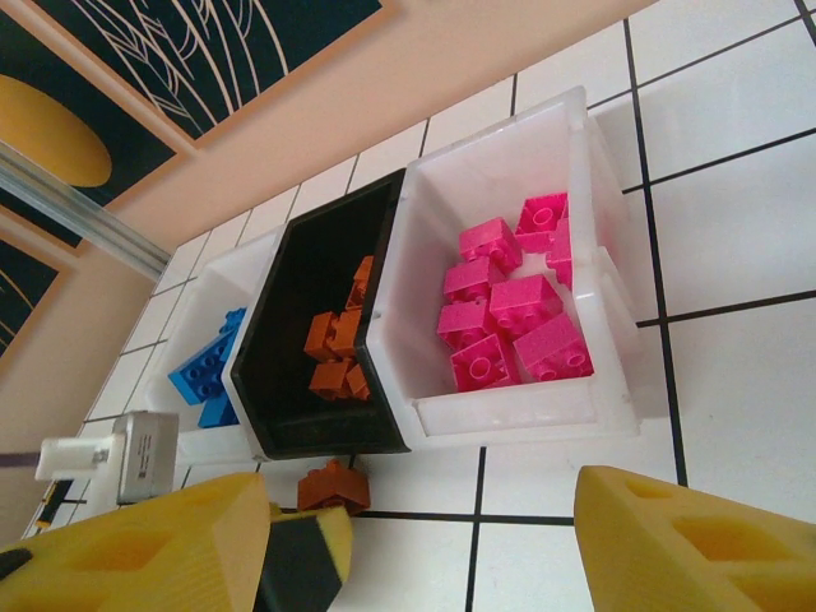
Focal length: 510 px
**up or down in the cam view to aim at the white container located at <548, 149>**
up

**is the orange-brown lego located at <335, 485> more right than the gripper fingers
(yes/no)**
no

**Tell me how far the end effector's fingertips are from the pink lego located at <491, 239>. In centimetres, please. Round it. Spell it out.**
twenty-five centimetres

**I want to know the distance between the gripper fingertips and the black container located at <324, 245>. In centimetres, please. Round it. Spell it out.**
thirty-four centimetres

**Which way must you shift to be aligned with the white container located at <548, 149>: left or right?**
right

